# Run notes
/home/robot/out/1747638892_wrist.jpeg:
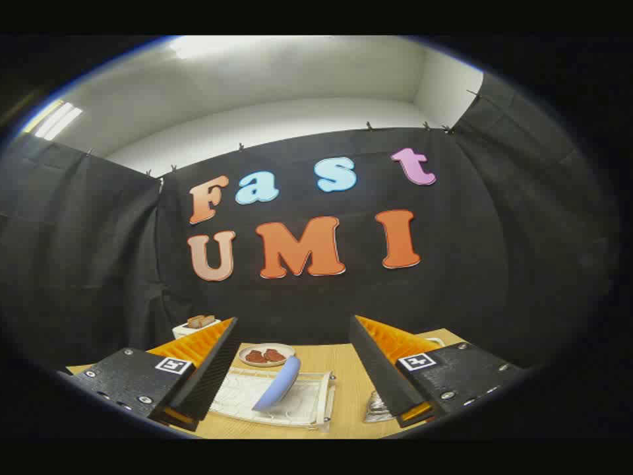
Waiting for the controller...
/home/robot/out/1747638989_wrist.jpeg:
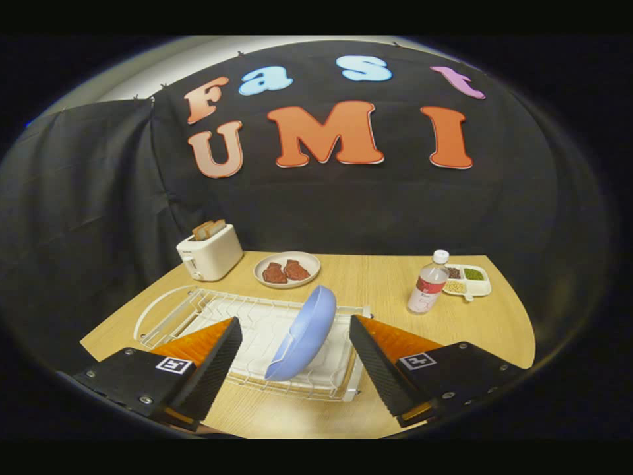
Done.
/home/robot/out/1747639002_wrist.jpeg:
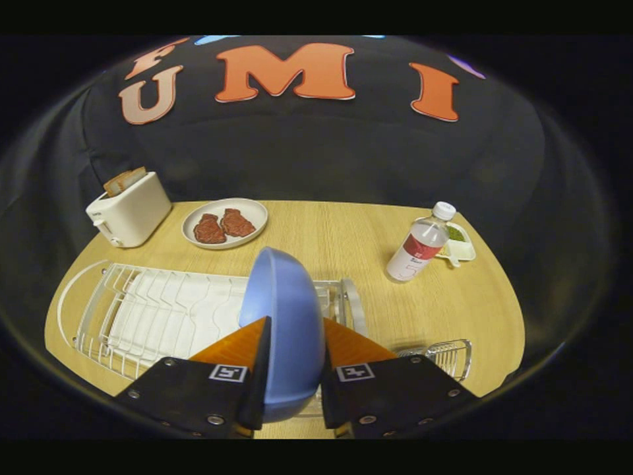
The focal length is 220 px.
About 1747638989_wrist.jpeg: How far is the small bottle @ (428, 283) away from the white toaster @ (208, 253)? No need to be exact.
approx. 0.55 m
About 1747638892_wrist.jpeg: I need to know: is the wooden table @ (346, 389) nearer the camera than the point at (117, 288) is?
yes
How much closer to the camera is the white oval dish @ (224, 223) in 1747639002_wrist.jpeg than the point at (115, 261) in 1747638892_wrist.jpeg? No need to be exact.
0.26 m
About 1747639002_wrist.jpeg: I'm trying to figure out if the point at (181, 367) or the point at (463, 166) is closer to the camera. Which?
the point at (181, 367)
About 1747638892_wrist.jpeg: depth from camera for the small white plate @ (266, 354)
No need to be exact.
approx. 0.57 m
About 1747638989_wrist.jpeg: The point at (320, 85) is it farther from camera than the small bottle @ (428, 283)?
yes
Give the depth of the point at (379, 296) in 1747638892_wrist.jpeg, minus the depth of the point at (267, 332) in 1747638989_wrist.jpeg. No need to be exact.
0.34 m
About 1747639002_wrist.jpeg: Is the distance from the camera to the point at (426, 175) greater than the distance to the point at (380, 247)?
yes
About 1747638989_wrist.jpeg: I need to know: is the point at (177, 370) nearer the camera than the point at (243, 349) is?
yes
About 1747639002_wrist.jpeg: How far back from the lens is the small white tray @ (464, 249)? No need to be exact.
approx. 0.43 m
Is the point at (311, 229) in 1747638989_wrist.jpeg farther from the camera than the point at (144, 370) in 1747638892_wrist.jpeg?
yes
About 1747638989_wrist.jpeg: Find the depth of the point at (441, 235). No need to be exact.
approx. 0.62 m
